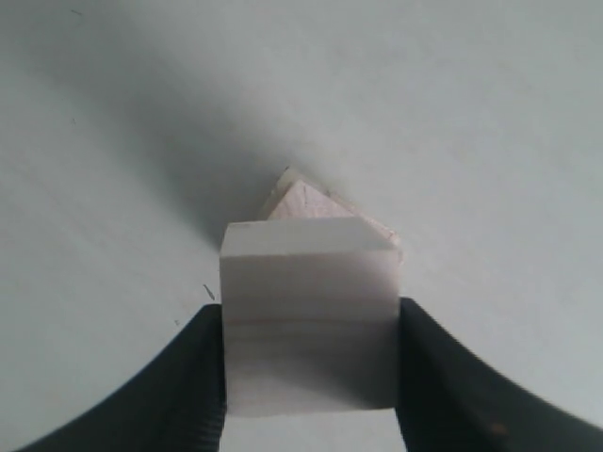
What distance separates the spot at pixel (318, 109) from the camera?
A. 4.1 in B. 7.7 in C. 14.2 in
Answer: C.
So how far away from us is the spot at pixel (16, 164) in this picture?
A. 25.6 in B. 14.1 in
Answer: B.
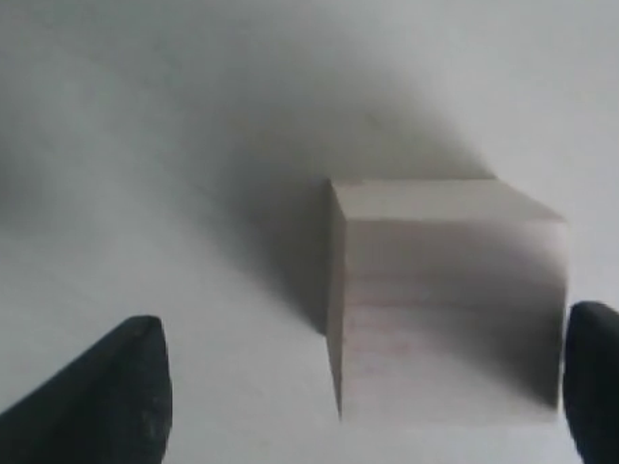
What distance separates the spot at pixel (568, 174) from the camera?
A. 18.8 in B. 6.0 in C. 33.4 in D. 10.6 in
Answer: B.
So how far away from us is the spot at pixel (198, 447) in this picture?
A. 16.0 in B. 3.3 in C. 35.0 in D. 7.3 in
Answer: B.
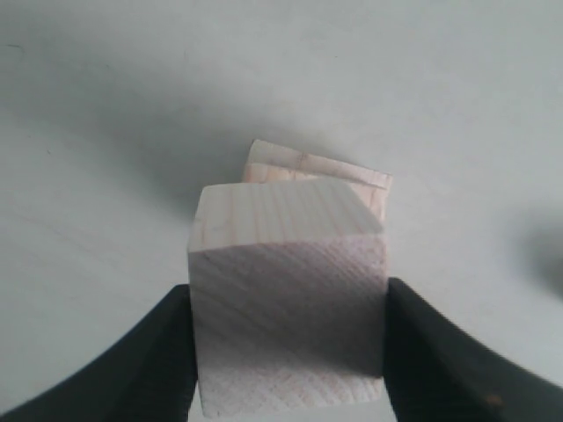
What distance separates the spot at pixel (420, 279) from the camera?
A. 3.1 in B. 6.2 in C. 12.3 in D. 1.6 in
Answer: C.
So how far away from us is the spot at pixel (489, 409) in this picture?
A. 1.8 in B. 1.3 in C. 3.6 in D. 2.5 in
Answer: D.
